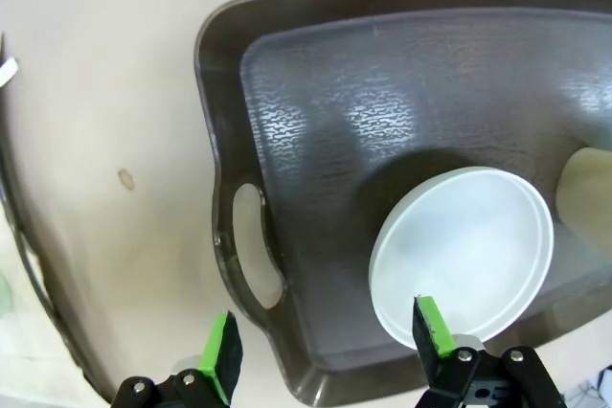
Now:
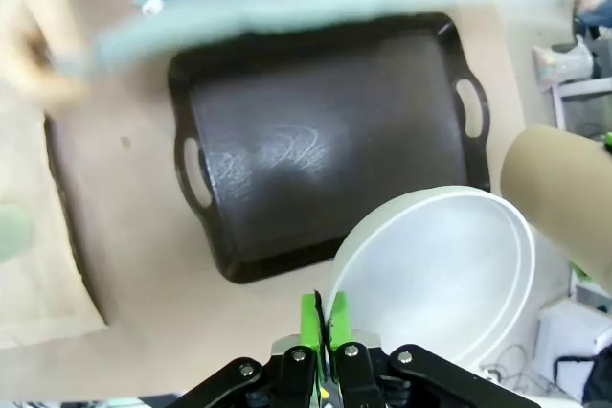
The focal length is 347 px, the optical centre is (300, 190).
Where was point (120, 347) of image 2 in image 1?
out of view
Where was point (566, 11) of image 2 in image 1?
out of view
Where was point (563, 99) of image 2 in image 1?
out of view
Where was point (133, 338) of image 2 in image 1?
out of view
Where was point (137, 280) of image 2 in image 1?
hidden
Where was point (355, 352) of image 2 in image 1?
on the gripper
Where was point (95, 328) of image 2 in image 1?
out of view
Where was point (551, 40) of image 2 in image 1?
out of view
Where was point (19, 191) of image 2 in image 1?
out of view
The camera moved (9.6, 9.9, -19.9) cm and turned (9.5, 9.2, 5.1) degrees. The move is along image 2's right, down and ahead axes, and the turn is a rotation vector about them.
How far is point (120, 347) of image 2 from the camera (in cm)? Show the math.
In image 1: out of view, so can't triangulate
Estimated depth ~ 40.0 cm
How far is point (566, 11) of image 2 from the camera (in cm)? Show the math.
In image 1: out of view, so can't triangulate
Estimated depth ~ 140.3 cm
